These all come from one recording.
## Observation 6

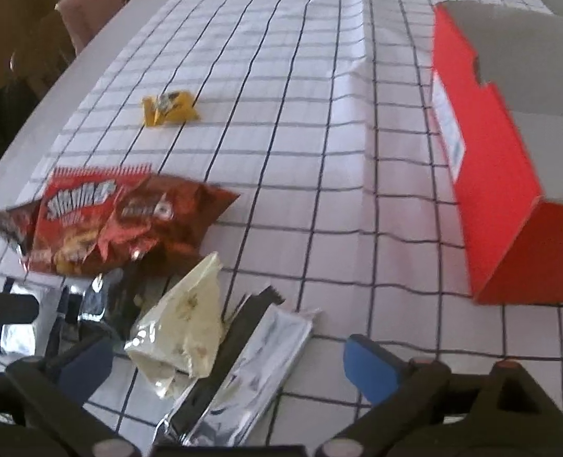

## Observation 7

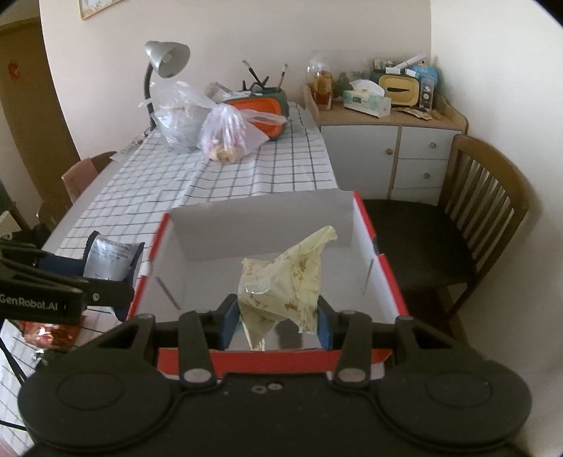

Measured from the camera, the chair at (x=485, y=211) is 677 millimeters away.
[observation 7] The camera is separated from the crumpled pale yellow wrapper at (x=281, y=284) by 127 millimeters.
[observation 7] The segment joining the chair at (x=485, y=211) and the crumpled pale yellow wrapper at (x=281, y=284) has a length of 900 millimeters.
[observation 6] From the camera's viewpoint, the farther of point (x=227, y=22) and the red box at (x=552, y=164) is point (x=227, y=22).
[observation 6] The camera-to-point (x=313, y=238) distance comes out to 270 millimeters.
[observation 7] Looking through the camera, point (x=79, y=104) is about 910 millimeters away.
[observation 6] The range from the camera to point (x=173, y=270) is 235 millimeters.
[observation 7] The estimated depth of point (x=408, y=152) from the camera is 831 millimeters.
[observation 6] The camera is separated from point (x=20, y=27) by 1776 millimeters.
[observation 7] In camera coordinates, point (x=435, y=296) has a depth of 1029 millimeters.
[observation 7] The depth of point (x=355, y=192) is 345 millimeters.
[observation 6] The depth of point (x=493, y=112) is 185 millimeters.
